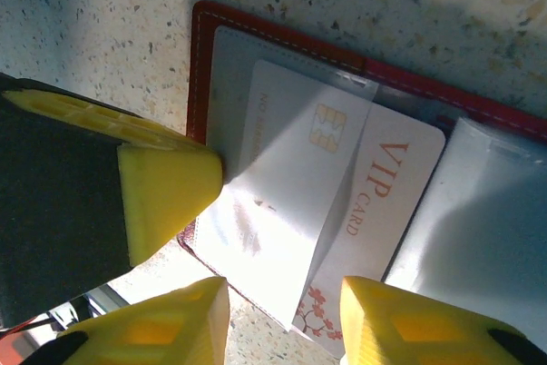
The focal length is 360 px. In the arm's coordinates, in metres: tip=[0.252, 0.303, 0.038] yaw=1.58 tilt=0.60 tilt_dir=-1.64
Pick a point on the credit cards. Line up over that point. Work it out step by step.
Credit cards: at (296, 177)
Where the gripper would land: (321, 253)
Offset right in the image ≈ -0.009 m
Offset up in the image ≈ 0.023 m
Image right, in the arm's axes = (cos(yaw), sin(yaw)) = (cos(1.58), sin(1.58)) = (-0.009, 1.000)
Image up, in the arm's axes = (-sin(yaw), cos(yaw)) = (-1.000, -0.009)
Move = offset right × image right + offset up × image up = -0.009 × (-0.009, 1.000) + 0.023 × (-1.000, -0.009) = (-0.023, -0.009) m
Goal = tip + move = (0.252, 0.303) + (-0.023, -0.009) = (0.229, 0.294) m
Distance to move = √((-0.023)² + (-0.009)²) = 0.025 m
Lined up to begin with (within 0.02 m)? 0.025 ≥ 0.02, so no
